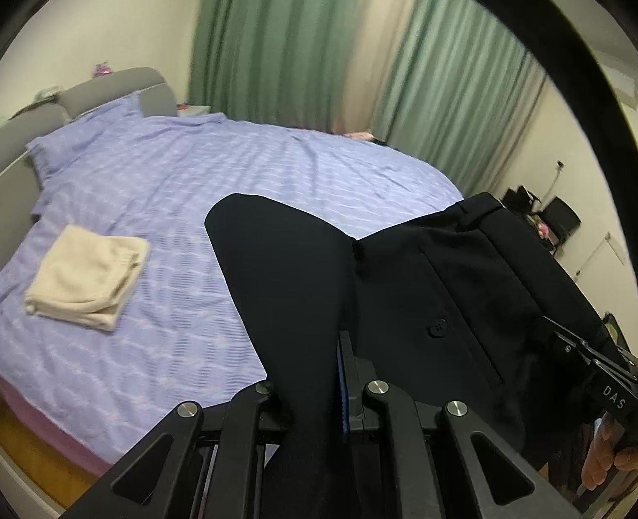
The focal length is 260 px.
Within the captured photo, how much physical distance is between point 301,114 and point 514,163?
7.808 ft

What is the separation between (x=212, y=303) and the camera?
1.648 feet

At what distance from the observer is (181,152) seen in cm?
89.4

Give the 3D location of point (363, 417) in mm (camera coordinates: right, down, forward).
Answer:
(14, 48, 67)

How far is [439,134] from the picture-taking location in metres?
2.092

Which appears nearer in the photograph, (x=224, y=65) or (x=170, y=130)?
(x=170, y=130)

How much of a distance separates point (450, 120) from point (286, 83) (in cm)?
155.4

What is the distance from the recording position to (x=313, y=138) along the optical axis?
4.333 ft

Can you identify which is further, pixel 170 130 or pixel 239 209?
pixel 170 130

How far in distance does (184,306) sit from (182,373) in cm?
14.8

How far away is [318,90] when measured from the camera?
192.3 centimetres

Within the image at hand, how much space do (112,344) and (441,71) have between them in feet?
8.834

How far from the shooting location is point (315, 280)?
13.8cm

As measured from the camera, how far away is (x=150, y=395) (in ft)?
1.100

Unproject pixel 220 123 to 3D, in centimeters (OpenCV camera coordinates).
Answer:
(-60.0, -83.5, 133.1)

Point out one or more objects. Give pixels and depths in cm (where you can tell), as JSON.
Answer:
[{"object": "grey headboard", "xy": [111, 89]}, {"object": "purple bed", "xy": [241, 167], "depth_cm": 90.0}, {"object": "black pants", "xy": [408, 290]}, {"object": "folded beige garment", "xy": [86, 277]}]

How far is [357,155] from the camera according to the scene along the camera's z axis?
4.127ft
